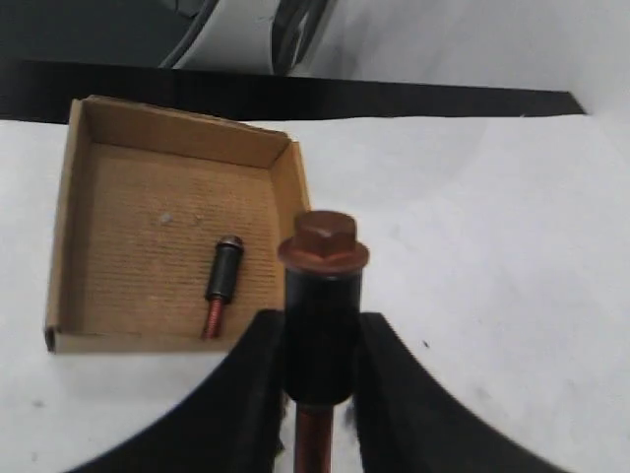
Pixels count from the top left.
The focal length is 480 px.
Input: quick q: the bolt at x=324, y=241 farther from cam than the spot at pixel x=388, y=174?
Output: no
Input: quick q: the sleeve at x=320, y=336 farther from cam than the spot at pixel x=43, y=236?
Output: no
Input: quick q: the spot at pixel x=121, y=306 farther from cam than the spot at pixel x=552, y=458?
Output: no
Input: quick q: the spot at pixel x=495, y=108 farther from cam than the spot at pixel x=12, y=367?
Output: yes
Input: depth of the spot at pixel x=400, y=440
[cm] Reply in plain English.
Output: Looks like 6.7 cm.
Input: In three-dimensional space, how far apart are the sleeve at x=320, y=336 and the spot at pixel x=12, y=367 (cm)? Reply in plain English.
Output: Roughly 22.3 cm.
